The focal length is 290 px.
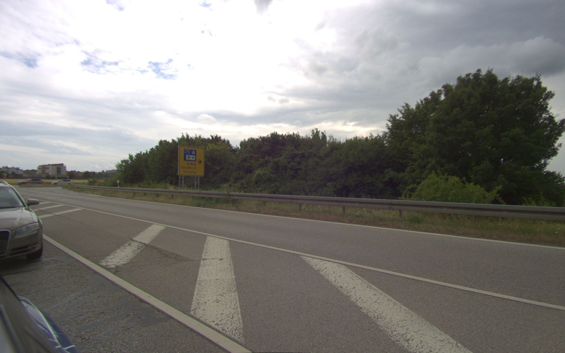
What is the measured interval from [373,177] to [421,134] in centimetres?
442

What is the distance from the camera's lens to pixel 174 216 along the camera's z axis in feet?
38.3

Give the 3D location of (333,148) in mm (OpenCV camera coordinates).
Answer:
(4630, -2136, 24383)

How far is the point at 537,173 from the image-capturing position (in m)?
14.1

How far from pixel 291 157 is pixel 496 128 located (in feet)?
50.3

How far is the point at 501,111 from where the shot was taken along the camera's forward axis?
15.5 meters

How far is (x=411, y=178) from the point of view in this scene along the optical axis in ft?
63.4

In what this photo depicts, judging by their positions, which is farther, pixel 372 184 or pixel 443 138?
pixel 372 184

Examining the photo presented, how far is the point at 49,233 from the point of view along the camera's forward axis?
26.2 feet

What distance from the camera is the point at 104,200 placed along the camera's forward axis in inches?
834

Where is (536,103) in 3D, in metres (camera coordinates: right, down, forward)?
(13.85, -3.79, 15.76)

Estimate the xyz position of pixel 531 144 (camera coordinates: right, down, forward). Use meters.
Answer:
(12.38, -1.46, 14.35)

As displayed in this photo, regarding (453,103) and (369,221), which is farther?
(453,103)

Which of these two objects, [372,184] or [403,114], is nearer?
[372,184]

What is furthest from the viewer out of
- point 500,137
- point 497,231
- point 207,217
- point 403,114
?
point 403,114

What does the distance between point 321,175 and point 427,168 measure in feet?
23.3

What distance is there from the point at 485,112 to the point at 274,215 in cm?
1410

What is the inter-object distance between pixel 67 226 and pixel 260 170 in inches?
704

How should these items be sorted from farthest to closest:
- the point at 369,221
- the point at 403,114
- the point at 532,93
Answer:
the point at 403,114, the point at 532,93, the point at 369,221

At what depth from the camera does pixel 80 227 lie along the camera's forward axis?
8.97 metres

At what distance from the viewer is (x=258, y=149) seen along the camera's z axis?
30.4 metres

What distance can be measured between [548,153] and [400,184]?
793cm

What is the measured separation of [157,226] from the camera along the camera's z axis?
29.9 ft
